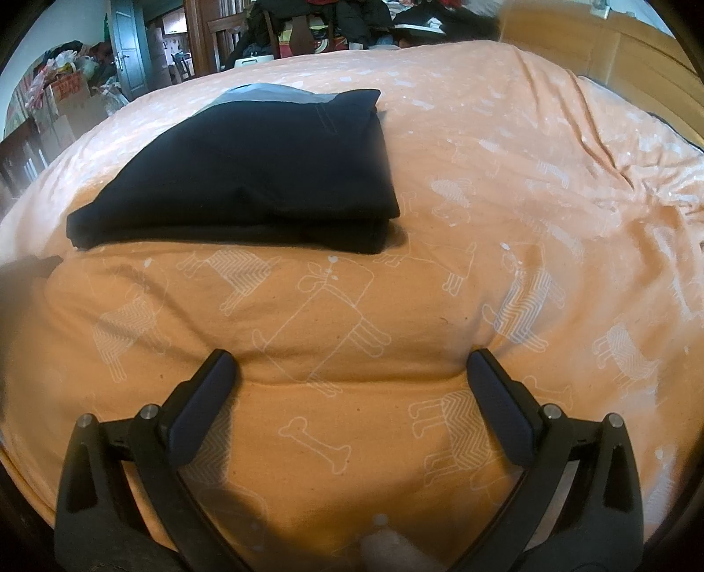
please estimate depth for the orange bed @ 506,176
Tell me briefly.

It's roughly 0.182 m from the lens.

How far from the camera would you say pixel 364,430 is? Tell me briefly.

Approximately 0.084 m.

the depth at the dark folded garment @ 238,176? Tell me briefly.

Roughly 0.140 m.

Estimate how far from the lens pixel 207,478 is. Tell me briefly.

It's about 0.069 m away.

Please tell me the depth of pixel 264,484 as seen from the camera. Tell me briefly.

I'd estimate 0.070 m.

